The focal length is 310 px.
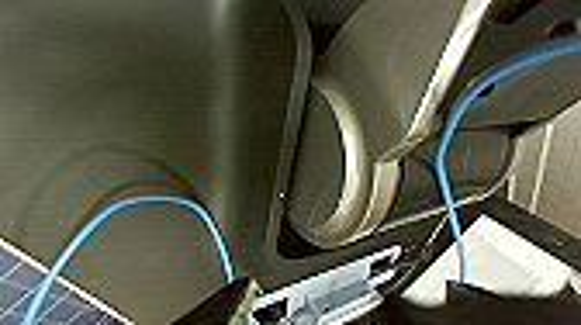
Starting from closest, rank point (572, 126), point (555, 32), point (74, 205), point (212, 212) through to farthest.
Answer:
point (555, 32), point (74, 205), point (212, 212), point (572, 126)

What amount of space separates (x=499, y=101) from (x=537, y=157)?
1399 millimetres

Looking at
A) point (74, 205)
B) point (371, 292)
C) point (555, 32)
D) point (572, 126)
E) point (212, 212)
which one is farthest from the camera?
point (572, 126)

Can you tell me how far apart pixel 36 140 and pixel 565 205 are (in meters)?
1.76

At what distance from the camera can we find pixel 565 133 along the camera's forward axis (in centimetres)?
106.4

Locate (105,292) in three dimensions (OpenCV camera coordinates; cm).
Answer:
(-12.0, 8.1, 20.5)

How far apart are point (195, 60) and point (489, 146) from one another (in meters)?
0.20

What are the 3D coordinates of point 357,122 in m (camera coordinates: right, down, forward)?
(0.038, -0.026, 0.166)

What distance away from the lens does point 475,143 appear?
197 mm

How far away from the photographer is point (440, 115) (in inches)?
5.89

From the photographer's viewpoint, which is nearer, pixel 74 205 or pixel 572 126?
pixel 74 205

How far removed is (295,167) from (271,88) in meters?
0.06

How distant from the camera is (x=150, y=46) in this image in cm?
16.6

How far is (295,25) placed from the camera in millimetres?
165

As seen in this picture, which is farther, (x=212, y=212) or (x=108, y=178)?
(x=212, y=212)

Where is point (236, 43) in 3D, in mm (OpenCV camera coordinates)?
(-29, -76, 183)

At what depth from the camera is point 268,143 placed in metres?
0.20

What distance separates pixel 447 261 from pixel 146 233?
0.81 meters

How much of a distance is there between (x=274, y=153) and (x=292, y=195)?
1.43 inches

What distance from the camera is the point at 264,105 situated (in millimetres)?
188

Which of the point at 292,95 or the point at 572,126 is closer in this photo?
the point at 292,95

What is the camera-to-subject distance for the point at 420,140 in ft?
0.50

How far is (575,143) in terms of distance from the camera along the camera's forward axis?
1.06m
